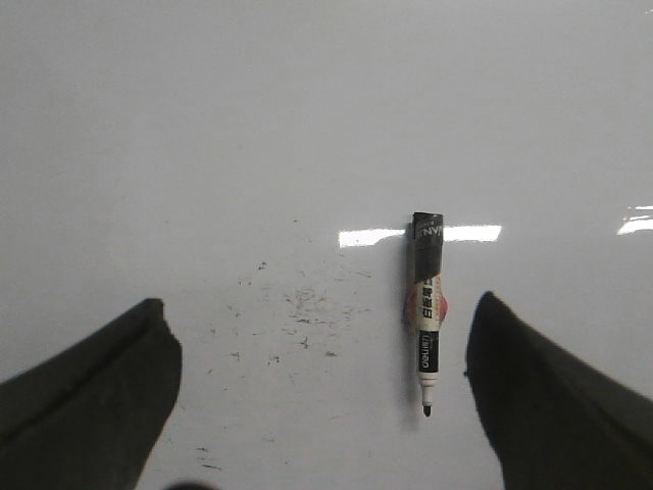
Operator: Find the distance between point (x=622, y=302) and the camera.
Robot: 0.381 m
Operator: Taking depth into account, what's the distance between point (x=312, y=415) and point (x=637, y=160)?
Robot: 0.313 m
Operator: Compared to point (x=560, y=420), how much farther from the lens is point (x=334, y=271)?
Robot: 0.294 m
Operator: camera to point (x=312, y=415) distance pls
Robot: 0.367 m
